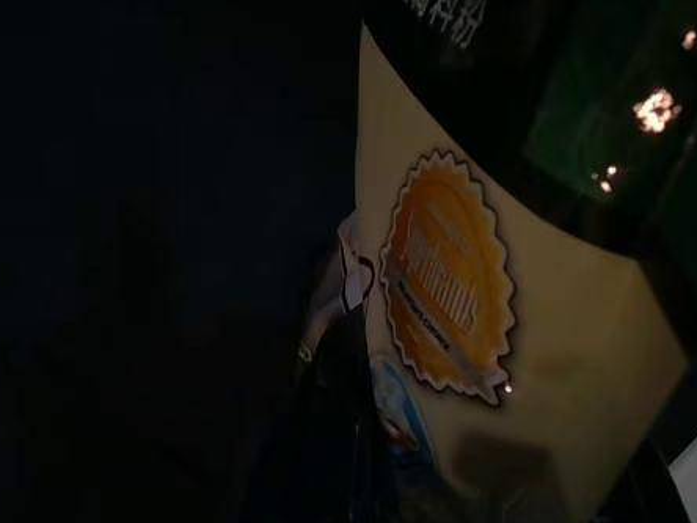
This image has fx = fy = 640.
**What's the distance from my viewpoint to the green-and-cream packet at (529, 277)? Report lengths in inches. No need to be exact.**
2 inches

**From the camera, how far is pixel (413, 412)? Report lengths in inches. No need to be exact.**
3 inches

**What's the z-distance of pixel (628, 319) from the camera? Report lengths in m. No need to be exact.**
0.06 metres

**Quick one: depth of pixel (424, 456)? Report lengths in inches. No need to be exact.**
3 inches

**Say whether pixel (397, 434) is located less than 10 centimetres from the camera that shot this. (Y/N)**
Y

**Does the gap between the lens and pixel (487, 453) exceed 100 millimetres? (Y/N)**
N

